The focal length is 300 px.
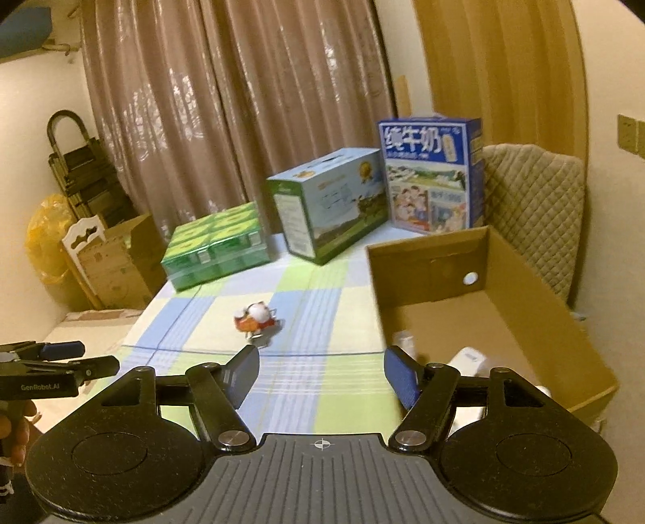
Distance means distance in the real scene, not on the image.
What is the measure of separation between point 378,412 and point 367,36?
1.569m

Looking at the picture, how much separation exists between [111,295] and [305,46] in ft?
5.274

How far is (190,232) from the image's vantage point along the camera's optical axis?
788 millimetres

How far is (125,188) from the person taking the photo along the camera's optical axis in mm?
1767

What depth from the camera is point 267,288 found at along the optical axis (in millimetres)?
663

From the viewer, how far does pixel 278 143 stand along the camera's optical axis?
1509mm

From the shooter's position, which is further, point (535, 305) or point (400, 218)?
point (400, 218)

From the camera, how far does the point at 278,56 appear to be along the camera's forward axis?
124.3 centimetres

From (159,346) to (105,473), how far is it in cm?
61.6

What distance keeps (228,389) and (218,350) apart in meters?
0.476

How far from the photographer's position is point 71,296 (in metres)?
1.312

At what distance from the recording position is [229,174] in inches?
64.87

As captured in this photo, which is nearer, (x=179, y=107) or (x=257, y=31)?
(x=257, y=31)

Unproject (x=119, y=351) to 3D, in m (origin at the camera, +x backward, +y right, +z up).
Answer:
(-0.571, -0.464, -0.167)

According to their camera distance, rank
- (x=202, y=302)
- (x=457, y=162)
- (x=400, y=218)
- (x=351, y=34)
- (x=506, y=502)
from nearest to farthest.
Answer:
1. (x=506, y=502)
2. (x=457, y=162)
3. (x=202, y=302)
4. (x=400, y=218)
5. (x=351, y=34)

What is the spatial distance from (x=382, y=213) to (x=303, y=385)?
0.529m

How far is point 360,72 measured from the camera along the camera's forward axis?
4.171 feet

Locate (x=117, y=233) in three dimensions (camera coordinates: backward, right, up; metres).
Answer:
(-1.214, -0.987, 0.220)

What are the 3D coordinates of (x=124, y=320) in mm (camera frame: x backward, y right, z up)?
(-1187, -919, -193)

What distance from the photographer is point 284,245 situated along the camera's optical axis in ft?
2.692

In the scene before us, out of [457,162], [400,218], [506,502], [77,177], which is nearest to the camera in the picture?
[506,502]

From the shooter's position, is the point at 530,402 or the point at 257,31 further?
the point at 257,31

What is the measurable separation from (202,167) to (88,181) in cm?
84.9
